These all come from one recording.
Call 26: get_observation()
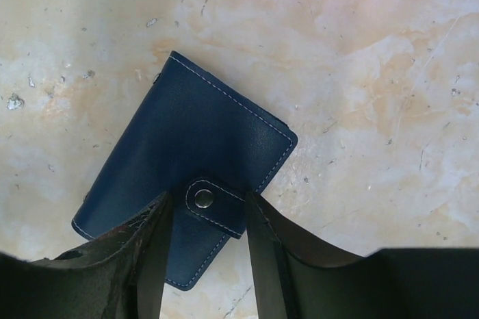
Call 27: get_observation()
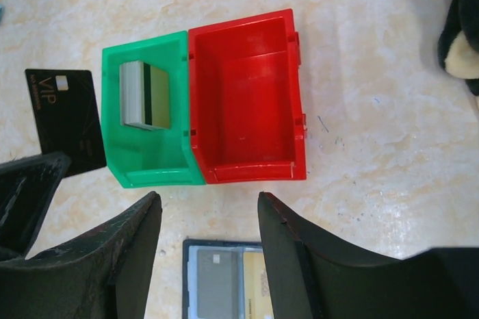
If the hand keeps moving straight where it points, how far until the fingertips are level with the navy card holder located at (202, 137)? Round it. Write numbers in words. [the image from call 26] two centimetres
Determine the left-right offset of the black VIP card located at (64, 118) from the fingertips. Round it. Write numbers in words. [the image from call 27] left: eleven centimetres
